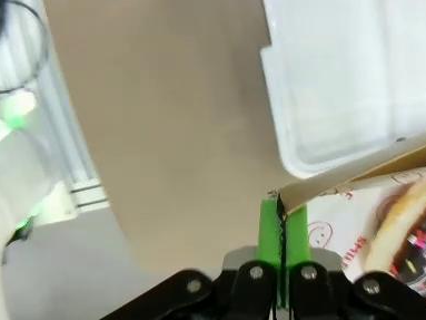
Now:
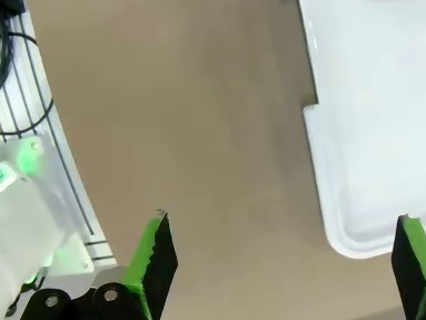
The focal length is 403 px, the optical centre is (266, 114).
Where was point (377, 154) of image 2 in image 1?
[322, 89]
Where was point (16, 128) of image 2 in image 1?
[6, 87]
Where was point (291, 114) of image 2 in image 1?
[250, 54]
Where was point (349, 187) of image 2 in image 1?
[300, 117]
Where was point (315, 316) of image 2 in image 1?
hidden
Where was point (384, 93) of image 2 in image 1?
[325, 38]
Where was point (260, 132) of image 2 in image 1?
[226, 71]
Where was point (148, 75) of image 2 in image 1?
[135, 25]
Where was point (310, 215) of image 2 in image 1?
[268, 143]
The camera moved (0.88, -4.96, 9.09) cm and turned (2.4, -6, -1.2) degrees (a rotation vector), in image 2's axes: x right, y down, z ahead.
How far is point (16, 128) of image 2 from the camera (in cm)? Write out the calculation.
Same point in image 1: (6, 87)
Lens distortion: too large to triangulate
Estimated depth ≈ 51.5 cm
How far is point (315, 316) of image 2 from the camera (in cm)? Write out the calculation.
Same point in image 1: hidden, so can't triangulate
Estimated depth ≈ 47.0 cm
